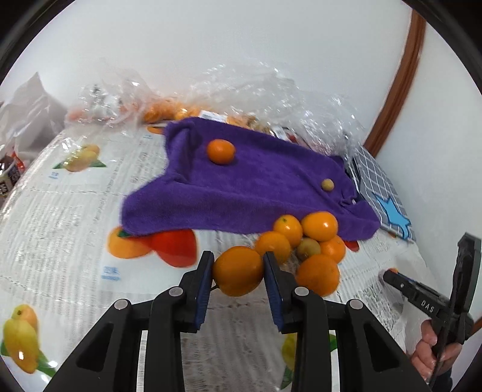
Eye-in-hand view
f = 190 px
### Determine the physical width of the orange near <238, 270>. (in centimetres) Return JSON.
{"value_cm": 3.2}

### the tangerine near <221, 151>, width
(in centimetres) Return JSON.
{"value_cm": 4.1}

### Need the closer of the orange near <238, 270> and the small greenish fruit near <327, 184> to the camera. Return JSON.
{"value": "orange"}

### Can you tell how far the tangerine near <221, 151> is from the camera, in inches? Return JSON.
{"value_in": 9.8}

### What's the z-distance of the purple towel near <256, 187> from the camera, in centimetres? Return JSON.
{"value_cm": 25.4}

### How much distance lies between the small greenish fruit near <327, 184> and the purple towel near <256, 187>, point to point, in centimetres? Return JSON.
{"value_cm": 15.1}

